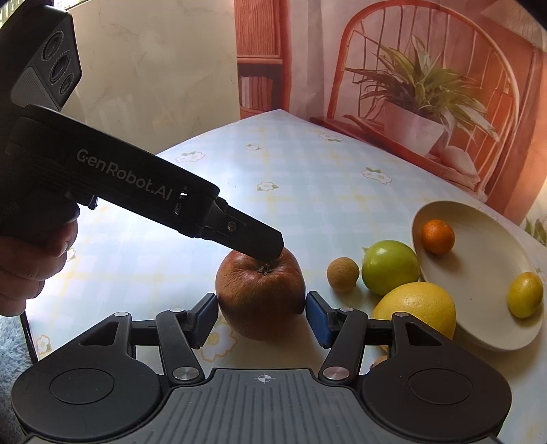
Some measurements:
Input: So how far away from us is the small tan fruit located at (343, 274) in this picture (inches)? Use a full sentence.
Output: The small tan fruit located at (343, 274) is at a depth of 7.5 inches.
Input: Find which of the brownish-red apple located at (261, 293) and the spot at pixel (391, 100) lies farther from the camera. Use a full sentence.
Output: Of the brownish-red apple located at (261, 293) and the spot at pixel (391, 100), the more distant from the viewpoint is the spot at pixel (391, 100).
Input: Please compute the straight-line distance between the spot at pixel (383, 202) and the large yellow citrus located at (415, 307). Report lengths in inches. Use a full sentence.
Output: The segment joining the spot at pixel (383, 202) and the large yellow citrus located at (415, 307) has a length of 7.3 inches.
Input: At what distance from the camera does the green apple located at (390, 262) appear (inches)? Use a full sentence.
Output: The green apple located at (390, 262) is at a depth of 6.8 inches.
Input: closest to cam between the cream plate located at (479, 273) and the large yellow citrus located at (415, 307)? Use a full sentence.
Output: Of the two, the cream plate located at (479, 273) and the large yellow citrus located at (415, 307), the one nearest the camera is the large yellow citrus.
